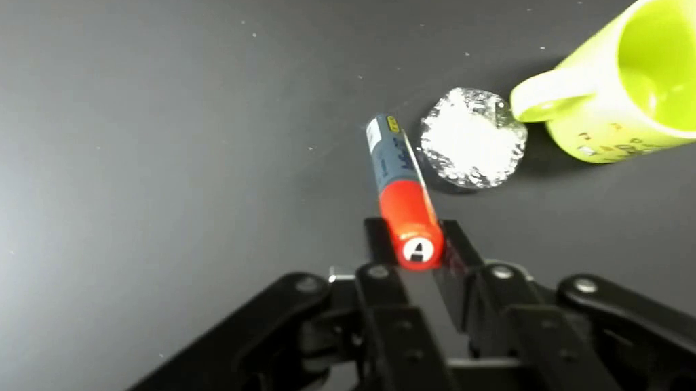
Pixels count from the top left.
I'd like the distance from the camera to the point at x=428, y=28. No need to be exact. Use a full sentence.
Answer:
As far as I can tell, the point at x=428, y=28 is 38 cm from the camera.
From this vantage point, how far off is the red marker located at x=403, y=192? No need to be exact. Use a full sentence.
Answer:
The estimated depth of the red marker located at x=403, y=192 from the camera is 18 cm.
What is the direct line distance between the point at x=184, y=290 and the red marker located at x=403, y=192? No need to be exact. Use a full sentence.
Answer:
From the point at x=184, y=290 to the red marker located at x=403, y=192 it is 23 cm.
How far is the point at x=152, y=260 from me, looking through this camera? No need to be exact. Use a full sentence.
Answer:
Seen from the camera, the point at x=152, y=260 lies at a depth of 35 cm.
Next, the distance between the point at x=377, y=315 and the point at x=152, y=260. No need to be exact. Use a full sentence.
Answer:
The estimated distance from the point at x=152, y=260 to the point at x=377, y=315 is 29 cm.
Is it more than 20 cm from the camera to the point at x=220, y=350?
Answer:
No
